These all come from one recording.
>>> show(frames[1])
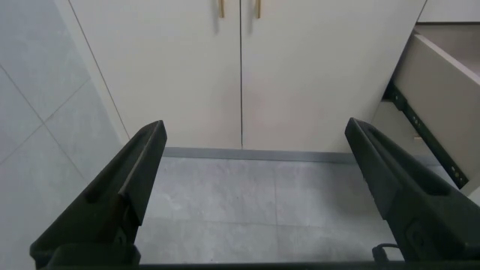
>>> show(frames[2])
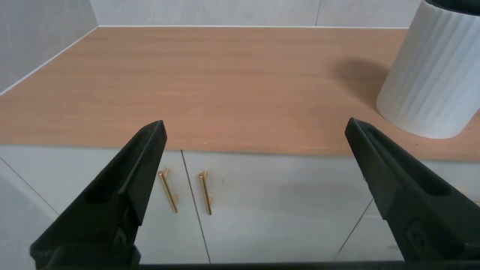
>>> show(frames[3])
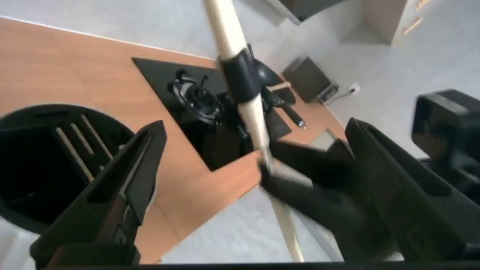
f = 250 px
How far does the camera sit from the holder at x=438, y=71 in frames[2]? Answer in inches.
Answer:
13.9
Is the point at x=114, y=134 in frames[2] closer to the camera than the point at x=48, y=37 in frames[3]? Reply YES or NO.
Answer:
YES
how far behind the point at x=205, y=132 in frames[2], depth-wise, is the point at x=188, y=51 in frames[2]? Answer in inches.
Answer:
10.8
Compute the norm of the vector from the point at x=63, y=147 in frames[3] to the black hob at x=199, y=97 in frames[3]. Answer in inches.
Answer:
22.3
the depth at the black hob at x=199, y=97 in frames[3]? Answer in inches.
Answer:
30.0
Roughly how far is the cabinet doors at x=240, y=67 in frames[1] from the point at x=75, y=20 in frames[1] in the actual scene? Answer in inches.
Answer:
16.9
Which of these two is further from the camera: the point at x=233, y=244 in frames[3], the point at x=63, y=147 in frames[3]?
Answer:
point at x=233, y=244 in frames[3]
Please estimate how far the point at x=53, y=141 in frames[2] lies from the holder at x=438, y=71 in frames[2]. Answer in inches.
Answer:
25.5
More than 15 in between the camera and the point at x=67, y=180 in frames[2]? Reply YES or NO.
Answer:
YES
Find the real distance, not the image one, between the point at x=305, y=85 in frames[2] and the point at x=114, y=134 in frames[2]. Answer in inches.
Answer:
16.4
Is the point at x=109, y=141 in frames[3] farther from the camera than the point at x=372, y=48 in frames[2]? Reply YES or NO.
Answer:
NO
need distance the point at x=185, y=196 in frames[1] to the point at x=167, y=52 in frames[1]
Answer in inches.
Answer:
19.6
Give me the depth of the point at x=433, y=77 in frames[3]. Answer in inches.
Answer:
62.8
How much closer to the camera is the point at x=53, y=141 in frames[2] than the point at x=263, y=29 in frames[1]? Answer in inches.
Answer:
5.9
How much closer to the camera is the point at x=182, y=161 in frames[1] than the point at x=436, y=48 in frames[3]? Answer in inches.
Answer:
19.9
